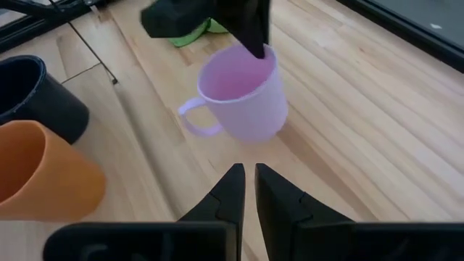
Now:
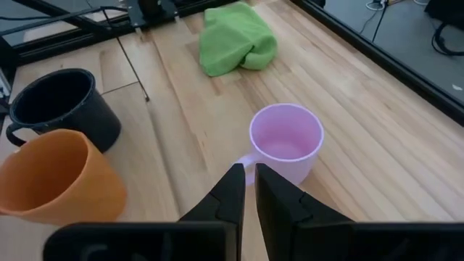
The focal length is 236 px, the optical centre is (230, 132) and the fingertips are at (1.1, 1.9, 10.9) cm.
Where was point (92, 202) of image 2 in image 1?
[63, 193]
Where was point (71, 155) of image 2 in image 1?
[27, 147]
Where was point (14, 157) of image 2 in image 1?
out of view
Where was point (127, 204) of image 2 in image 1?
[107, 191]
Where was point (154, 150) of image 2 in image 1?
[127, 131]
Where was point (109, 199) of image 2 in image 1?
[84, 188]
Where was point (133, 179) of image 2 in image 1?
[111, 165]
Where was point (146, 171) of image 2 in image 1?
[122, 154]
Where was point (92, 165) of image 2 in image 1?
[53, 156]
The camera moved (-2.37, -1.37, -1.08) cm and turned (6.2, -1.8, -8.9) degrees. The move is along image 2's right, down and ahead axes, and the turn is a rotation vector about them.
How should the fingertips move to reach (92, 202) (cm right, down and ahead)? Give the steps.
Match in image 1: (63, 193)
Lens distortion: small
Corrected for the turn = (63, 193) rotated by (-6.2, 1.8, 8.9) degrees = (60, 193)
Shift in x = 60 - 92 = -32 px
Pixels from centre = 60 - 230 = -170 px
Depth = (focal length * move right - pixels from centre * move ahead) / shift = (236 * (-2.37) - (-170) * (-1.08)) / (-32) = (-559.32 - 183.6) / (-32) = -742.92 / (-32) = 23.2 cm
Right of the camera: about -13.7 cm
Down from the camera: about 7.0 cm
From the fingertips = (right, down, depth) - fingertips = (-13.7, 7.0, 23.2) - (1.1, 1.9, 10.9) = (-14.8, 5.1, 12.3) cm
Would closing now pinch that exact spot? no
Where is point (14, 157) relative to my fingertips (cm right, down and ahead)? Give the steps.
Match in image 1: out of view, so can't triangulate
Depth by eye: about 23.0 cm
Right of the camera: about -21.3 cm
Down from the camera: about 2.5 cm
From the fingertips = (right, down, depth) - fingertips = (-21.3, 2.5, 23.0) - (1.1, 1.9, 10.9) = (-22.4, 0.6, 12.1) cm
Would closing now pinch that exact spot? no
